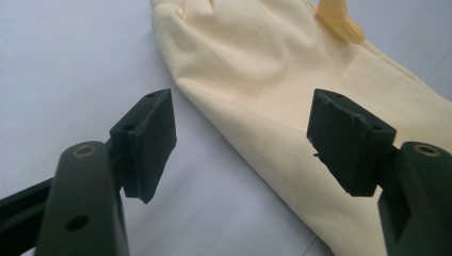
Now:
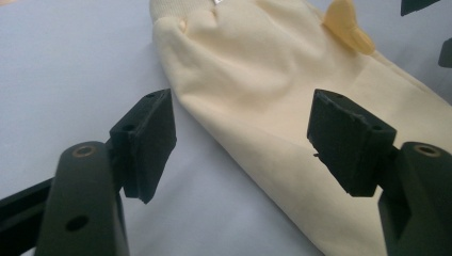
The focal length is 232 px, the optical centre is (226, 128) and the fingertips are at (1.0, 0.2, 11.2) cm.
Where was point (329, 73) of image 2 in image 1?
[322, 61]
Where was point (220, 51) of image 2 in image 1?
[215, 37]
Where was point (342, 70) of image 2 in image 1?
[334, 59]
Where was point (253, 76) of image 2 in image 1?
[247, 62]
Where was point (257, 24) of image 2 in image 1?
[251, 11]
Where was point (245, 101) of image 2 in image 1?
[240, 86]
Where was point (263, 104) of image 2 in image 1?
[257, 89]
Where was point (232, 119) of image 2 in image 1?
[227, 103]
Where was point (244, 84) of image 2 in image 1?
[239, 69]
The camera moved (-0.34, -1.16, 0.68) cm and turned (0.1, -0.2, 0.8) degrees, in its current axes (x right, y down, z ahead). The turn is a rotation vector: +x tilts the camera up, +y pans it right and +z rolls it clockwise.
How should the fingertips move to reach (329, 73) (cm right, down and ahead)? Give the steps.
Match in image 1: (322, 61)
Lens distortion: small
Without the rotation = (322, 61) rotated by (-0.1, 0.2, -0.8) degrees = (322, 60)
Shift in y = 60 − 73 = -13 px
Pixels from centre = 60 − 128 = -68 px
Depth = (focal length × move down − pixels from centre × move ahead) / shift = (232 × (-1.16) − (-68) × 0.68) / (-13) = (-269.12 − (-46.24)) / (-13) = -222.88 / (-13) = 17.1 cm
Right of the camera = (x − centre x) × depth / focal length = (329 − 226) × 17.1 / 232 = 7.6 cm
Down from the camera = (y − centre y) × depth / focal length = (73 − 128) × 17.1 / 232 = -4.1 cm
From the fingertips = (right, down, depth) − fingertips = (7.6, -4.1, 17.1) − (1.0, 0.2, 11.2) = (6.6, -4.3, 5.9) cm
Between the fingers? no
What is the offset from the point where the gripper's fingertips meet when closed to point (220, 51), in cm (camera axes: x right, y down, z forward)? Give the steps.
Match in image 1: (215, 37)
Lens distortion: small
Without the rotation = (215, 37) rotated by (-0.1, 0.2, -0.8) degrees = (215, 38)
Shift in y = 38 − 51 = -13 px
Pixels from centre = 38 − 128 = -90 px
Depth = (focal length × move down − pixels from centre × move ahead) / shift = (232 × (-1.16) − (-90) × 0.68) / (-13) = (-269.12 − (-61.2)) / (-13) = -207.92 / (-13) = 16.0 cm
Right of the camera = (x − centre x) × depth / focal length = (220 − 226) × 16.0 / 232 = -0.4 cm
Down from the camera = (y − centre y) × depth / focal length = (51 − 128) × 16.0 / 232 = -5.3 cm
From the fingertips = (right, down, depth) − fingertips = (-0.4, -5.3, 16.0) − (1.0, 0.2, 11.2) = (-1.4, -5.5, 4.8) cm
Between the fingers? no
